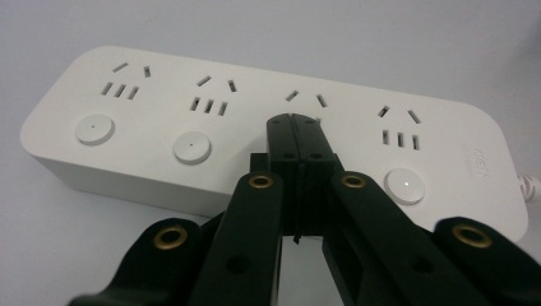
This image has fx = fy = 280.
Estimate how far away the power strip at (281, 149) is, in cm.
11.5
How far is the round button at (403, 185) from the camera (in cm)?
10.5
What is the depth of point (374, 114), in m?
0.125
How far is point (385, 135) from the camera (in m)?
0.121
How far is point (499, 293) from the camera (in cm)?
4.8
